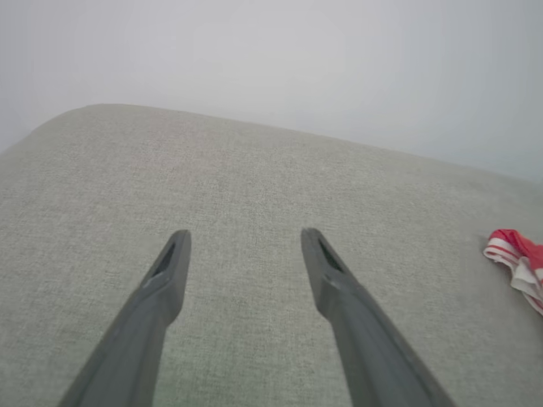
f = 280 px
Query: How big is the depth gap between the spot at x=248, y=82 and the spot at x=488, y=328? No need to be exact.
Result: About 33 cm.
